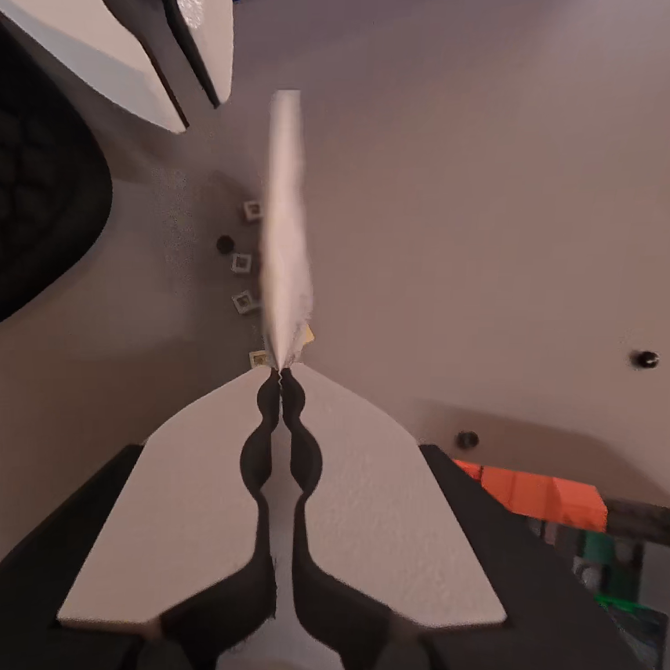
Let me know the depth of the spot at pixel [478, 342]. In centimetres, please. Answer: ~21.7 centimetres
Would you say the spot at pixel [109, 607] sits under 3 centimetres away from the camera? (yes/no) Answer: No
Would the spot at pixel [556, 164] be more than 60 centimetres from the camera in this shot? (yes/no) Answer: No
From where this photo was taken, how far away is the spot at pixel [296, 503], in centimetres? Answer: ~18.8 centimetres
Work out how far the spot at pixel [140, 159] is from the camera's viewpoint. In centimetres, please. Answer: ~21.9 centimetres
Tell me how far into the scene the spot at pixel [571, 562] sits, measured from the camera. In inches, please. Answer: ~5.1 inches
